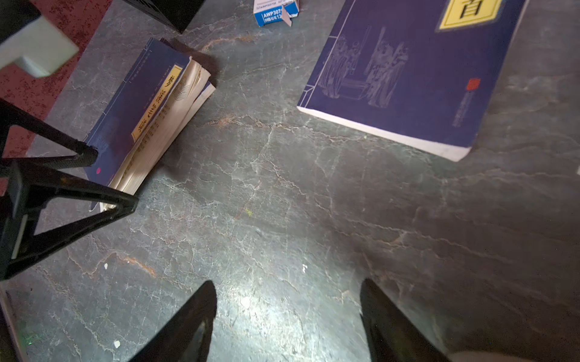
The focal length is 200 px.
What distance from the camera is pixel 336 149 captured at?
0.178 m

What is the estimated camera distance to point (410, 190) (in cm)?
15.2

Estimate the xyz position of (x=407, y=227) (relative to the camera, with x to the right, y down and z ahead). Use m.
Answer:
(0.088, 0.033, 0.147)

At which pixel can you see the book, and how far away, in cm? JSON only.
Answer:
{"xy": [131, 119], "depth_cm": 24.8}

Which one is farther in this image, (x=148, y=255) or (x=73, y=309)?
(x=73, y=309)

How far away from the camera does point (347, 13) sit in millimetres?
194

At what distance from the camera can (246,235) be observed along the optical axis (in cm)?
19.0

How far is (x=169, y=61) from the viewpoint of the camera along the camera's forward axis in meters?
0.247

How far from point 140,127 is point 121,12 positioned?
307mm

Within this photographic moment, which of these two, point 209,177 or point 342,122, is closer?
point 342,122

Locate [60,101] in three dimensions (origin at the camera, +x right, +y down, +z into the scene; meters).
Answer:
(-0.426, -0.136, 0.383)

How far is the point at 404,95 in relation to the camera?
15.3cm

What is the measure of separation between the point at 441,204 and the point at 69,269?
423 millimetres

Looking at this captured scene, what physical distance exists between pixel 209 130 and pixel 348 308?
0.212 metres

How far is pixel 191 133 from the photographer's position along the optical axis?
24.5 cm

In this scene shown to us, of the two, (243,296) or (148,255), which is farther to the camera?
(148,255)

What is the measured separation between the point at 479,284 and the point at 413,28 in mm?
177

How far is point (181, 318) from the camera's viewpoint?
7.2 centimetres
